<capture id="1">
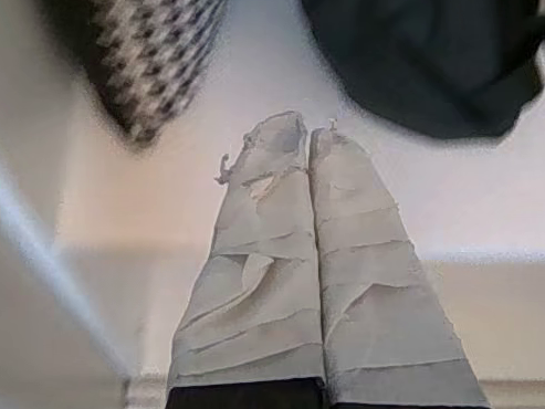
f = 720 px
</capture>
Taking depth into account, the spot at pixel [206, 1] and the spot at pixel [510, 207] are 10.3 inches apart.
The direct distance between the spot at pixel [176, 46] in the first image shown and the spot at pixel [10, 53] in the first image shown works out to 4.7 inches.
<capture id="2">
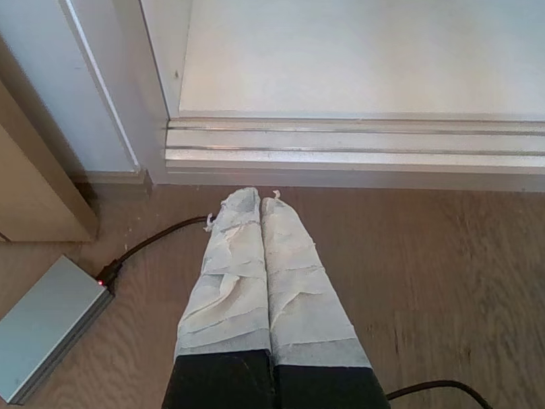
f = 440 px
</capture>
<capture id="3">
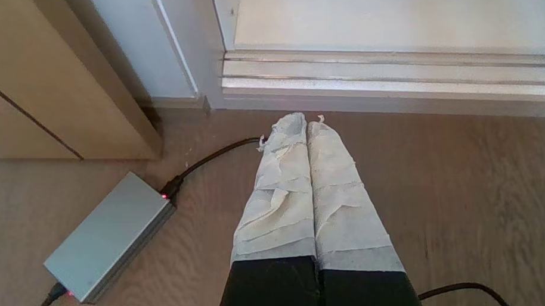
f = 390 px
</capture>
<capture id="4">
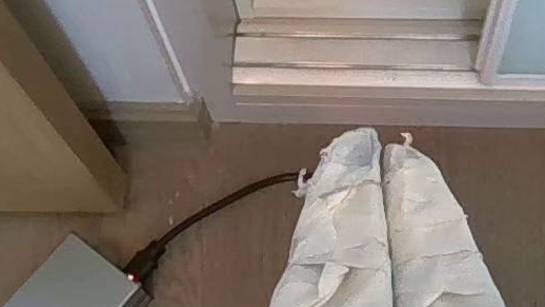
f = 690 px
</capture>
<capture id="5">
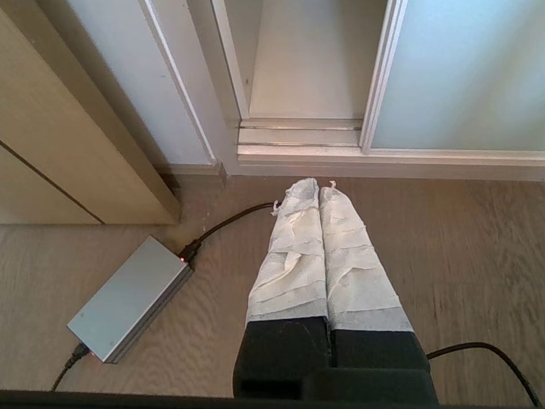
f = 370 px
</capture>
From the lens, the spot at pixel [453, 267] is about 28.0 inches away.
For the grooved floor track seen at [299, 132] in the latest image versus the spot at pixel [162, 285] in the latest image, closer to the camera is the spot at pixel [162, 285] in the latest image.
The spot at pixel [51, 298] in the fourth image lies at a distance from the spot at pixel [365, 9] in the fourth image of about 18.5 inches.
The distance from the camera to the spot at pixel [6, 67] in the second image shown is 19.8 inches.
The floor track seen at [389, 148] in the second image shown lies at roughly 31.1 inches from the camera.
